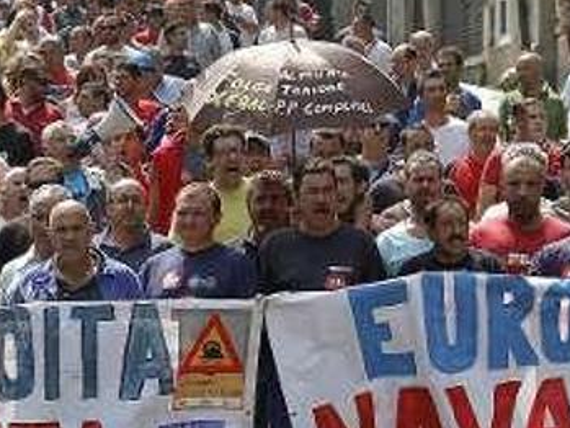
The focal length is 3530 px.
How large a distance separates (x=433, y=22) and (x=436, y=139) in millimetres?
30643

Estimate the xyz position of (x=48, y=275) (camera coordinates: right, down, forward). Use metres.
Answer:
(-0.86, 0.22, 12.77)

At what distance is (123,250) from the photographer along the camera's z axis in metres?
13.3

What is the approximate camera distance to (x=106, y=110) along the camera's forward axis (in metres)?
19.5

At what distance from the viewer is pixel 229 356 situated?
41.3 ft

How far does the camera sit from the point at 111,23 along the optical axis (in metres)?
24.6

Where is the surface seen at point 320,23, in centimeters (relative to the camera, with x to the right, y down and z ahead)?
(35, -187, 3464)

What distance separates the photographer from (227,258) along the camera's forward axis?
41.7 feet

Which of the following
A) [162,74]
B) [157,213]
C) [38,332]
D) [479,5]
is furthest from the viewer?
[479,5]

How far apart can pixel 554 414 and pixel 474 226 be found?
1.64 m

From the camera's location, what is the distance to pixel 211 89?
1729 centimetres

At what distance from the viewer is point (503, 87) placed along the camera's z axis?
2128 centimetres

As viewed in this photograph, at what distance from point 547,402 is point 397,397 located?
541 millimetres

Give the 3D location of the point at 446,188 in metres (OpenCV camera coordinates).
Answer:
(0.66, -0.10, 14.49)

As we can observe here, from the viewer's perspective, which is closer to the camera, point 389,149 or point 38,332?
point 38,332

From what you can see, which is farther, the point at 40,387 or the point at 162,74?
the point at 162,74

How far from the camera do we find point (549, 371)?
1274cm

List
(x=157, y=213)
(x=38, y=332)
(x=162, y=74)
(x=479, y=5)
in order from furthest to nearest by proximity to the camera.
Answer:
(x=479, y=5) → (x=162, y=74) → (x=157, y=213) → (x=38, y=332)

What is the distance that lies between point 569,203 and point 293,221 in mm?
1831

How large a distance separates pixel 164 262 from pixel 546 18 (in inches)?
1175

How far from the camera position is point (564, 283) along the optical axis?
41.7 feet

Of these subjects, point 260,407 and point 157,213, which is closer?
point 260,407

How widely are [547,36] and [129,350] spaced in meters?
29.7
